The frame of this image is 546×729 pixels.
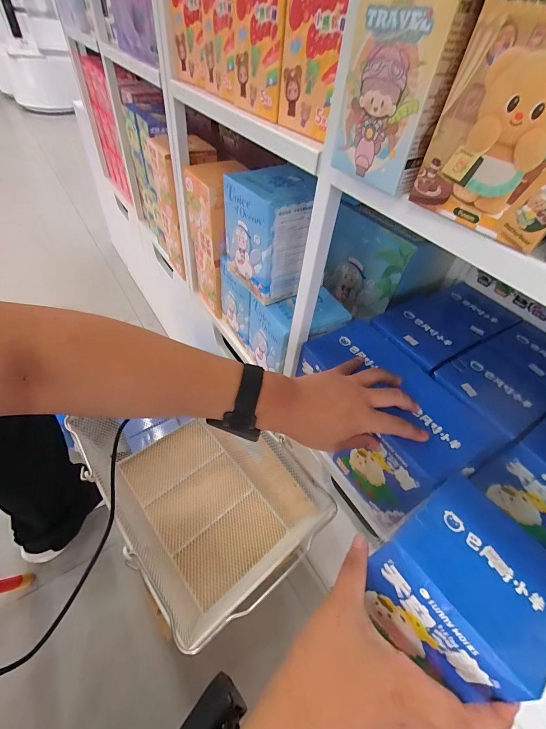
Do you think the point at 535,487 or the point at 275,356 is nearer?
the point at 535,487

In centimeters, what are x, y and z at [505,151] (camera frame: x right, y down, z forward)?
(13.6, -12.4, 18.8)

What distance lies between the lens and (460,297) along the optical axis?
1.968ft

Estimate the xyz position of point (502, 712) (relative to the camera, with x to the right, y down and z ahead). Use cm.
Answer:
(16.8, 25.5, 23.6)

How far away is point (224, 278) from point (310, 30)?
382 mm

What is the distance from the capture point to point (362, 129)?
0.242 meters

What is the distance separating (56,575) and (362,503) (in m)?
0.745

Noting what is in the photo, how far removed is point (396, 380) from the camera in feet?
1.401

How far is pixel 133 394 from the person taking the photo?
1.045 ft

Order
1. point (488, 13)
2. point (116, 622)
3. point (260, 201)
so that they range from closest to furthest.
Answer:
1. point (488, 13)
2. point (260, 201)
3. point (116, 622)

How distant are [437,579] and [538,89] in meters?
0.336

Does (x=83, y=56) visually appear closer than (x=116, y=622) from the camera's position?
No

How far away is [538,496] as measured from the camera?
395 millimetres

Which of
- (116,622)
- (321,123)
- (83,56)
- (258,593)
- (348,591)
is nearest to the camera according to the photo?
(348,591)

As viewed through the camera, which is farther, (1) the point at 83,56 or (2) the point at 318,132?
(1) the point at 83,56

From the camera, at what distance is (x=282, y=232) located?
1.449 feet

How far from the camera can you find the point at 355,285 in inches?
25.09

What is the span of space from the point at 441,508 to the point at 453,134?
1.006 feet

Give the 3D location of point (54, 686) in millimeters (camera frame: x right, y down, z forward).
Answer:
(-408, 601, 600)

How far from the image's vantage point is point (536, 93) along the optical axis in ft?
0.552

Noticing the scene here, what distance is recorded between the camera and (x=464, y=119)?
19.7 centimetres

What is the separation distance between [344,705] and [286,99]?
546 mm

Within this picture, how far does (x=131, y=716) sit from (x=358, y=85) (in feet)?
3.161
